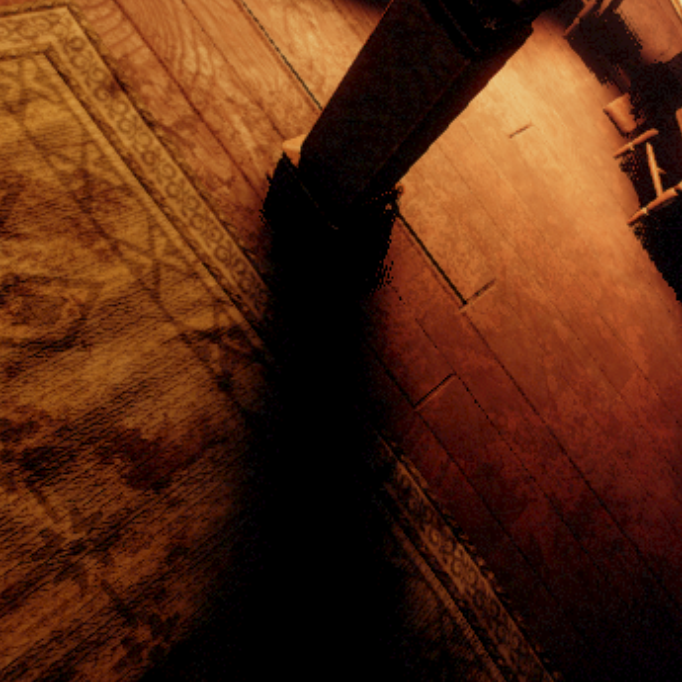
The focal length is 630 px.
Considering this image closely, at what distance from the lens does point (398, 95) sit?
1883mm

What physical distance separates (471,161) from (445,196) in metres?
0.31

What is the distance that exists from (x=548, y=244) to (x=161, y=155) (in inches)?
72.9

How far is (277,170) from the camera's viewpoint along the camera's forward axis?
2.48 m

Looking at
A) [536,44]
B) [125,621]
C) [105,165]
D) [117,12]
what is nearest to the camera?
[125,621]

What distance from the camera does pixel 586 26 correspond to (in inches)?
156

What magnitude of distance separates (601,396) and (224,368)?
1.78 meters

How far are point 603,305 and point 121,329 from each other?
7.48 feet

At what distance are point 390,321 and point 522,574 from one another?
1107 millimetres

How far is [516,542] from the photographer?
2.43 metres

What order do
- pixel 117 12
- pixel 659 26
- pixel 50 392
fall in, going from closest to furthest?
pixel 50 392, pixel 117 12, pixel 659 26

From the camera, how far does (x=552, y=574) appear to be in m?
2.45

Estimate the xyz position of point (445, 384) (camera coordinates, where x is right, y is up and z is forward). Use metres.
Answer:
(0.44, -0.18, 2.54)

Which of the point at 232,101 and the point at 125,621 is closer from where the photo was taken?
the point at 125,621

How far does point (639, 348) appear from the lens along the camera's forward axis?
3.11m

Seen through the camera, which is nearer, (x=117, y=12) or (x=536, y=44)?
(x=117, y=12)

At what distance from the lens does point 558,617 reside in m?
2.39

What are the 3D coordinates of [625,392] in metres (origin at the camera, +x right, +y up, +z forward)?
(1.41, -0.26, 2.96)

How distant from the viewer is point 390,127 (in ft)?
6.47

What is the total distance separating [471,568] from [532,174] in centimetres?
201

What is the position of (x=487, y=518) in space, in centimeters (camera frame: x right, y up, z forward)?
(58, -69, 241)

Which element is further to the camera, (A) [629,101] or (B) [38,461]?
(A) [629,101]

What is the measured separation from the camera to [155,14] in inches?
101
